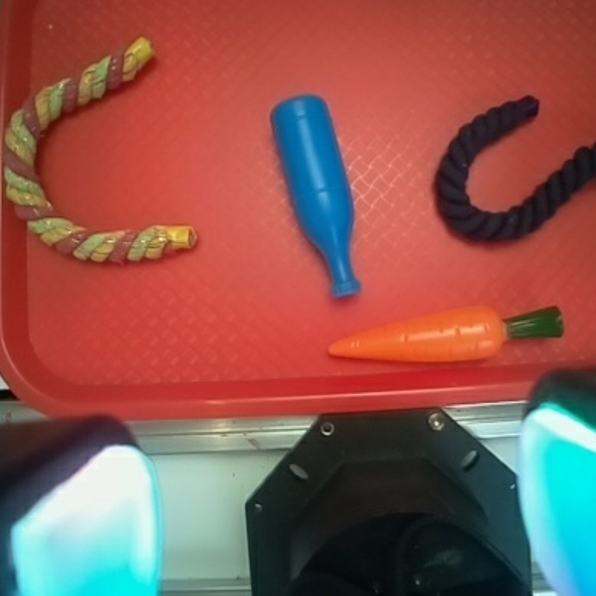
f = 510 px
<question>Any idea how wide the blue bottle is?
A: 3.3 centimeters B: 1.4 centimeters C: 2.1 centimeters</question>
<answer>A</answer>
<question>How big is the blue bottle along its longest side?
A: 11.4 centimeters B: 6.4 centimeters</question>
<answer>A</answer>
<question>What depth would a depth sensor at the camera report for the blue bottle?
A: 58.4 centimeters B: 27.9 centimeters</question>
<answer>B</answer>
